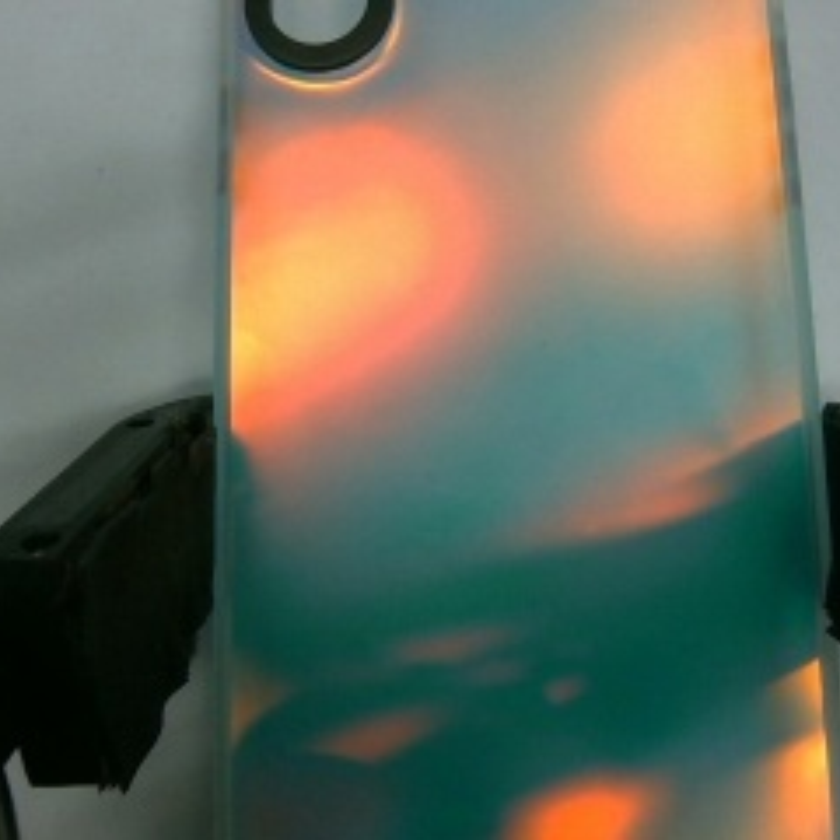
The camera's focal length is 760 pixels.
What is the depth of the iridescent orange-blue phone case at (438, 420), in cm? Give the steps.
Actual size ≈ 6.6 cm
Edge pixels: (222, 420), (813, 420)
Apparent size = 813 - 222 = 591 px
Distance = focal length × actual size / apparent size = 760 × 6.6 / 591 = 8.5 cm
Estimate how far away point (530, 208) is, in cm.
8.5
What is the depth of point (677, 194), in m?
0.09
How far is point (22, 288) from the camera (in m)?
0.10
